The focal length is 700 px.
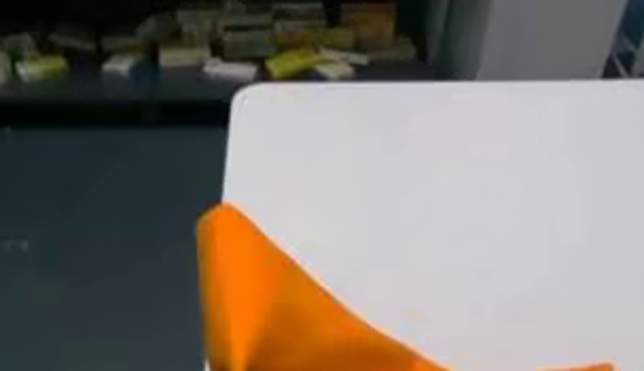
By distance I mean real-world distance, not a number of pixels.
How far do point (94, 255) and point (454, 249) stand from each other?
120.2 cm

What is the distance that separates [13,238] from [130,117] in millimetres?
522

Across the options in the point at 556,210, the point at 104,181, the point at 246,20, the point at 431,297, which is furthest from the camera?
the point at 246,20

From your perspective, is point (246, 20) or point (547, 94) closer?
point (547, 94)

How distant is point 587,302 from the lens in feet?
1.478

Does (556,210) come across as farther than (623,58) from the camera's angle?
No

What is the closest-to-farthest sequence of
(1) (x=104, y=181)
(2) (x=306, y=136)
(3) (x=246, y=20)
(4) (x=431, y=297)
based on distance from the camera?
(4) (x=431, y=297), (2) (x=306, y=136), (1) (x=104, y=181), (3) (x=246, y=20)

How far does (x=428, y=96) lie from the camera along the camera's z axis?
24.46 inches

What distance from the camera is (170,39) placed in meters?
1.914

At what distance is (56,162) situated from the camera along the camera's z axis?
1763mm

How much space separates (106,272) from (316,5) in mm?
947

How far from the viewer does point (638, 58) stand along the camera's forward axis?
1.809 m

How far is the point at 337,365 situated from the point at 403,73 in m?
1.751

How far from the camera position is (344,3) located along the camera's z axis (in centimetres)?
196.4

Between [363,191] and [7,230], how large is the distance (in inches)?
51.24

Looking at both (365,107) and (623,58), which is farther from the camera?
(623,58)

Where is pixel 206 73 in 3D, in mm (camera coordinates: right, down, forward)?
(-313, -300, 1863)

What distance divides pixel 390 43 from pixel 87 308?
1.089 m

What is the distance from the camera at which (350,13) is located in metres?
1.952

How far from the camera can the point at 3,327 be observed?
1349 millimetres

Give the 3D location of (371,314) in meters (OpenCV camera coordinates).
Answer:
(0.029, 0.079, 0.434)

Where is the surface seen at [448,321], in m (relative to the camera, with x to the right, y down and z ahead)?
(0.074, 0.082, 0.433)

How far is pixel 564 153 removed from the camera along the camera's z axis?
56.2 centimetres
